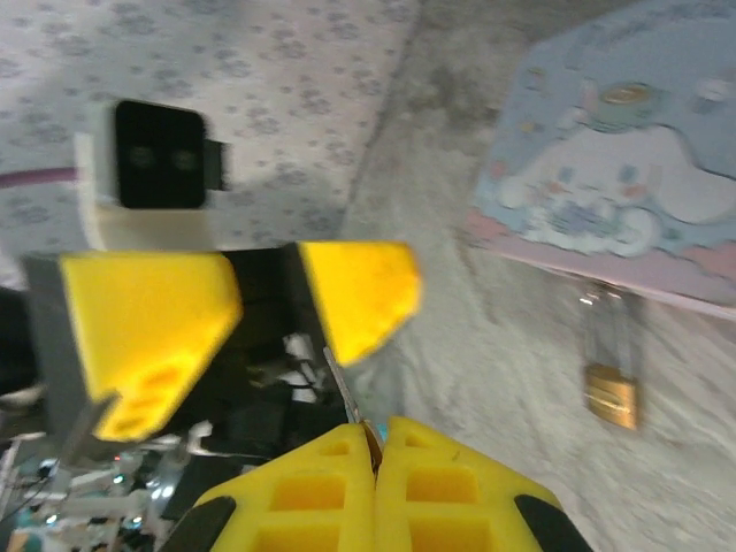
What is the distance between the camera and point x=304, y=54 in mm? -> 665 millimetres
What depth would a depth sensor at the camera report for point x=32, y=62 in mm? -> 566 millimetres
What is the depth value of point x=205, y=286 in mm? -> 104 millimetres
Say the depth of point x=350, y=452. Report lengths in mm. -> 78 millimetres
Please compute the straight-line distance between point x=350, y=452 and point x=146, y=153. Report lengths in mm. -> 153 millimetres
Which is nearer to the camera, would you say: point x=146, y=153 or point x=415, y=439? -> point x=415, y=439
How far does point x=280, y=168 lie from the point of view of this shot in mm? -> 706 millimetres
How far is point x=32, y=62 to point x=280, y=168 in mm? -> 336 millimetres
